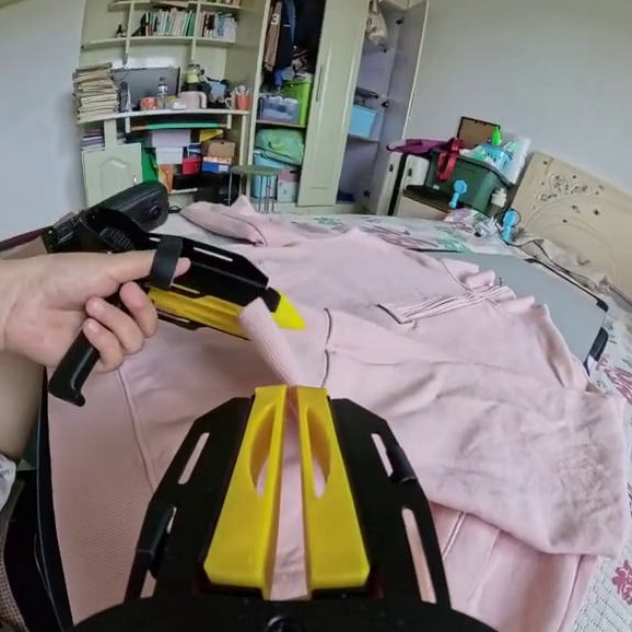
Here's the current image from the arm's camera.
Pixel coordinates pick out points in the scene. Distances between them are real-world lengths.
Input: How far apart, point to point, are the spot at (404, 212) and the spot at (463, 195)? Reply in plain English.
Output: ~62 cm
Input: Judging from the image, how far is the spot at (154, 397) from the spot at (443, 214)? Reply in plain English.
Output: Best guess: 291 cm.
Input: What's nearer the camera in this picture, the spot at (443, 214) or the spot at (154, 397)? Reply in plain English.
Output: The spot at (154, 397), I think.
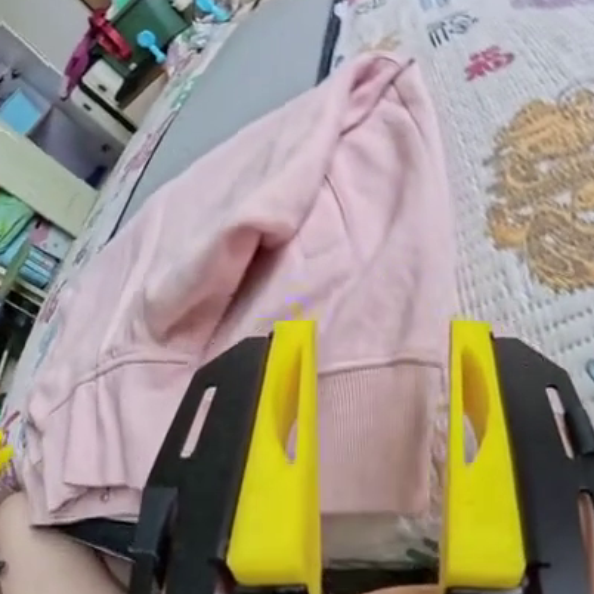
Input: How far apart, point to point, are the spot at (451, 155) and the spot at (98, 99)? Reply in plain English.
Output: ~367 cm
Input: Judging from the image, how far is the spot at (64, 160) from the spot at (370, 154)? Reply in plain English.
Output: Best guess: 471 cm.
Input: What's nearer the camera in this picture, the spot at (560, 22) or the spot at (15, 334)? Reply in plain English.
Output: The spot at (560, 22), I think.
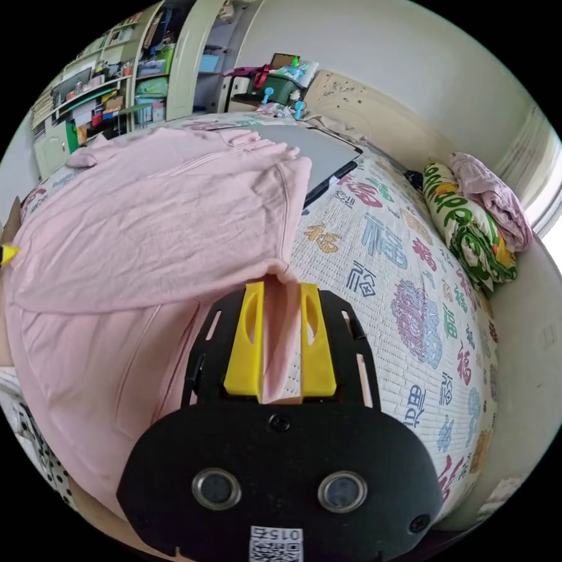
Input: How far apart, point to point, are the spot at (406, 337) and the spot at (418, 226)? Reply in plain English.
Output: ~86 cm
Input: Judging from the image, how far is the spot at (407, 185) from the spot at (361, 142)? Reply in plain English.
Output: Best guess: 88 cm.
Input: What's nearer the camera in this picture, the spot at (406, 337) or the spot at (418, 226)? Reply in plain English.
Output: The spot at (406, 337), I think.
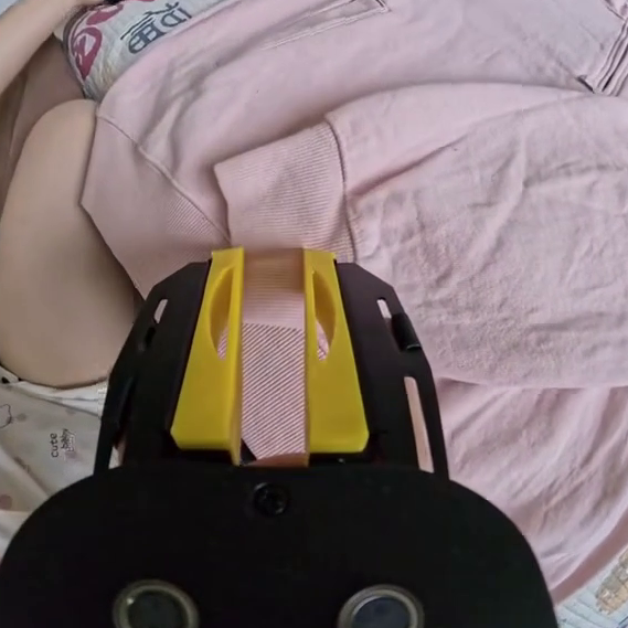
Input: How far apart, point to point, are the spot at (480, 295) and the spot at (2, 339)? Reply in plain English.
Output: ~65 cm
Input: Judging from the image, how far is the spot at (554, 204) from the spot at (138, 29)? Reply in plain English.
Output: Best guess: 71 cm.
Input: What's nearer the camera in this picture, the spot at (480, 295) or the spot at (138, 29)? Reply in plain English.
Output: The spot at (480, 295), I think.
